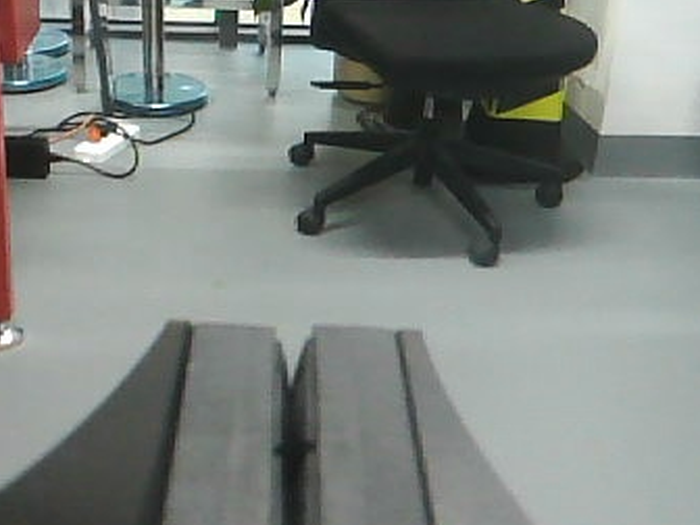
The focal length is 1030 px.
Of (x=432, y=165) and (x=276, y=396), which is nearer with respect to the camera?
(x=276, y=396)

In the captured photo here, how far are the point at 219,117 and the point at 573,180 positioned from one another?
94.4cm

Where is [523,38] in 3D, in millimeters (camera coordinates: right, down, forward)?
(338, -437, 2005)

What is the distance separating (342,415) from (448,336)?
177.7cm

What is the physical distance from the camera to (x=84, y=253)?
2043mm

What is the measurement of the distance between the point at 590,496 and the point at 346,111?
1.570 meters

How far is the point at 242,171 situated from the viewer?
8.015 feet

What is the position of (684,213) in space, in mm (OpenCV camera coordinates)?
(749, -114, 2389)

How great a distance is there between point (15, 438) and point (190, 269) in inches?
22.72

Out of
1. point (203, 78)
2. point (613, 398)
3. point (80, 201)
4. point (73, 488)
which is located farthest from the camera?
point (203, 78)

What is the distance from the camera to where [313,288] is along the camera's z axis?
1.977m

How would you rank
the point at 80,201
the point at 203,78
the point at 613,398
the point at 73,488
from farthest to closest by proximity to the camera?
1. the point at 203,78
2. the point at 80,201
3. the point at 613,398
4. the point at 73,488

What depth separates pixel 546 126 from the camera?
2.561 m

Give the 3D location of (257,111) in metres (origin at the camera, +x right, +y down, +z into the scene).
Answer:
(-0.255, -0.418, 2.813)

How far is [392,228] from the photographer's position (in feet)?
7.315

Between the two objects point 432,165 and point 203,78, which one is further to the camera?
point 203,78

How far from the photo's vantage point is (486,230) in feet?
6.987

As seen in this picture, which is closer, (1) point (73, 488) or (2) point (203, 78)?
(1) point (73, 488)

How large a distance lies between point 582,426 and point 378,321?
1.344 feet

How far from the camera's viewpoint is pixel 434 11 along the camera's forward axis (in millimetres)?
2150

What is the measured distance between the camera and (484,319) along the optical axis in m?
1.927

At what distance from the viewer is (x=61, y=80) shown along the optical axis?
294.0 centimetres

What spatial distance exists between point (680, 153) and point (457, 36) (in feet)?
2.753
